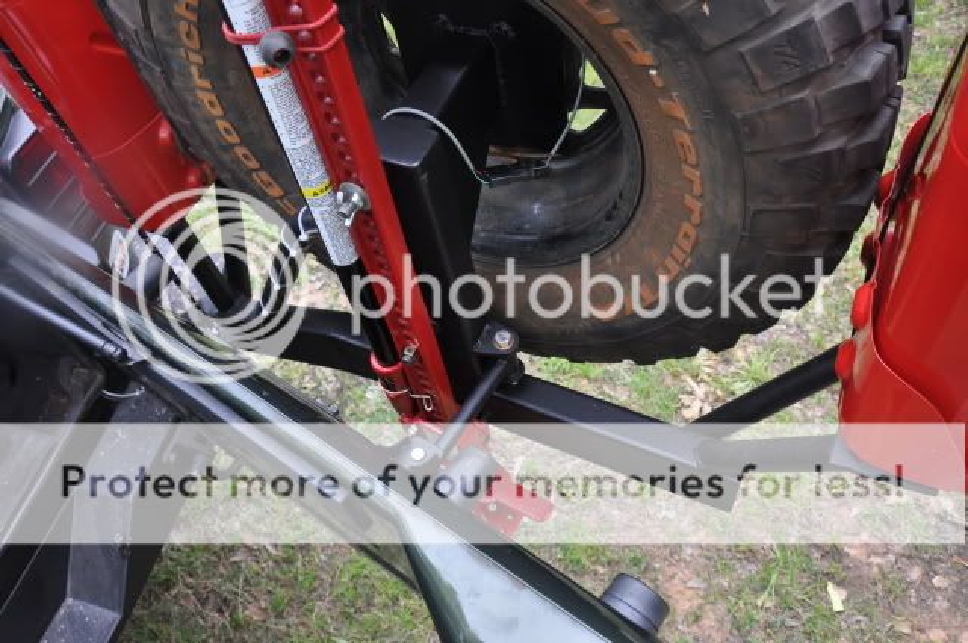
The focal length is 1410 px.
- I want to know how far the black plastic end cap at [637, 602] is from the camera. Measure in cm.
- Roughly 139 centimetres from the viewpoint.
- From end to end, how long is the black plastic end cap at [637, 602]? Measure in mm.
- Roughly 64 millimetres.
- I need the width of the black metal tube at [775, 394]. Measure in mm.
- The black metal tube at [775, 394]: about 34 millimetres.
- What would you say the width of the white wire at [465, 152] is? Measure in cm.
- Best guess: 22 centimetres.
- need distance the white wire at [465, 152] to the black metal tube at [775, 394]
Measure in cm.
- Around 43 centimetres.
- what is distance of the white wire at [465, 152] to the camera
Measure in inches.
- It's 60 inches away.
